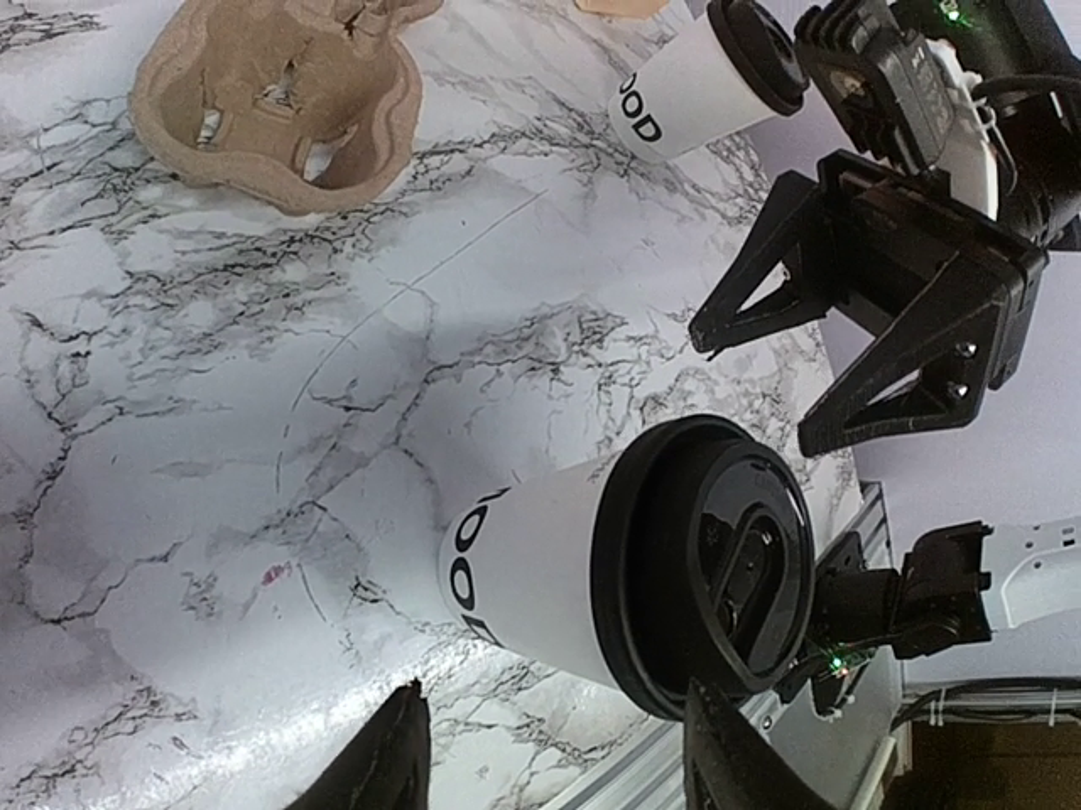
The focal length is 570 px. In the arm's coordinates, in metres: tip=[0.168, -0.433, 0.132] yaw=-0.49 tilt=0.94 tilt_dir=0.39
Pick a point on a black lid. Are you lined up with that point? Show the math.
Black lid: pixel (752, 37)
Spot straight below the gripper: (331, 630)
Offset right in the picture ≈ 0.156 m
Offset up in the picture ≈ 0.302 m
Picture right, in the arm's axes = (cos(yaw), sin(yaw)) = (cos(-0.49), sin(-0.49)) = (0.882, -0.471)
Picture up, in the arm's axes = (-sin(yaw), cos(yaw)) = (0.471, 0.882)
Move = offset right · picture right + offset up · picture up = 0.156 · (0.882, -0.471) + 0.302 · (0.471, 0.882) = (0.280, 0.193) m
New position = tip + move = (0.168, -0.433) + (0.280, 0.193) = (0.448, -0.240) m
Distance to move = √(0.280² + 0.193²) = 0.340 m
Lined up (within 0.02 m)? 0.340 ≥ 0.02, so no
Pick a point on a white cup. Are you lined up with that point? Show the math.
White cup: pixel (730, 75)
Spot straight below the gripper: (331, 630)
Offset right in the picture ≈ 0.158 m
Offset up in the picture ≈ 0.285 m
Picture right, in the arm's axes = (cos(yaw), sin(yaw)) = (cos(-0.49), sin(-0.49)) = (0.882, -0.471)
Picture up, in the arm's axes = (-sin(yaw), cos(yaw)) = (0.471, 0.882)
Move = offset right · picture right + offset up · picture up = 0.158 · (0.882, -0.471) + 0.285 · (0.471, 0.882) = (0.274, 0.177) m
New position = tip + move = (0.168, -0.433) + (0.274, 0.177) = (0.442, -0.256) m
Distance to move = √(0.274² + 0.177²) = 0.326 m
Lined up (within 0.02 m)? 0.326 ≥ 0.02, so no
